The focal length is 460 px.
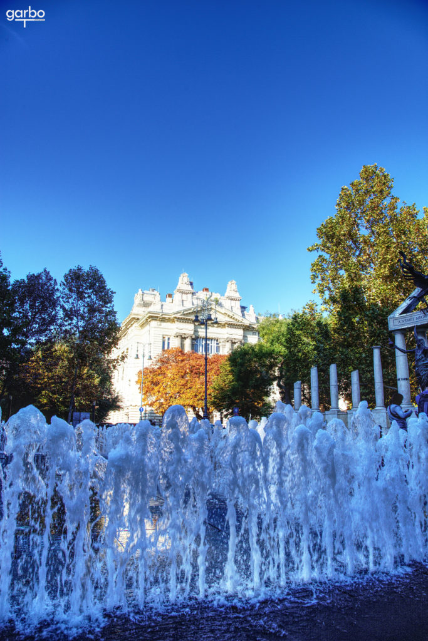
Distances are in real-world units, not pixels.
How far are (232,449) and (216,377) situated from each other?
32.6 meters

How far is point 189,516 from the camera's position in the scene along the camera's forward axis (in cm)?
491

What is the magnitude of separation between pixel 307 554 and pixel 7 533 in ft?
9.90

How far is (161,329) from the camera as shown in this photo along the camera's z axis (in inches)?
2045

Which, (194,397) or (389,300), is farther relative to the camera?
(194,397)

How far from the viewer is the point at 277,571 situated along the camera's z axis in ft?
15.8

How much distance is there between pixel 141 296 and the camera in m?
62.2

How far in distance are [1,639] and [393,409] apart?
28.7ft

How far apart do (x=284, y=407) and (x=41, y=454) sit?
14.9m

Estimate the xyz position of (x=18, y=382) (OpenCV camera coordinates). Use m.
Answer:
(-8.93, 2.82, 20.86)

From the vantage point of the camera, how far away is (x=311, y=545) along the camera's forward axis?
566cm

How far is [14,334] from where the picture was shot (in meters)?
20.4

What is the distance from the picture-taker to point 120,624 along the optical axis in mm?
3641

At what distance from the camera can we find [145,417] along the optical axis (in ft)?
146

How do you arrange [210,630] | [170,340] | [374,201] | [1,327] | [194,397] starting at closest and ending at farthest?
[210,630] < [1,327] < [374,201] < [194,397] < [170,340]

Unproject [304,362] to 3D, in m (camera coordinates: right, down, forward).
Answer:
(5.35, 2.51, 27.06)

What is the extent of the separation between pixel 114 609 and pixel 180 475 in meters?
1.37

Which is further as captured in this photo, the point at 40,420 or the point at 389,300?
the point at 389,300

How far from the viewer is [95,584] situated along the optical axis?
436 cm

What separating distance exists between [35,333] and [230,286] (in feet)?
136

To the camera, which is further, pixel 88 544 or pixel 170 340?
pixel 170 340

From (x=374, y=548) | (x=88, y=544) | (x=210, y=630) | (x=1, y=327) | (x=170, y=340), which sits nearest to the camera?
(x=210, y=630)

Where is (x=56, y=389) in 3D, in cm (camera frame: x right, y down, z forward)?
(-770, 335, 2227)
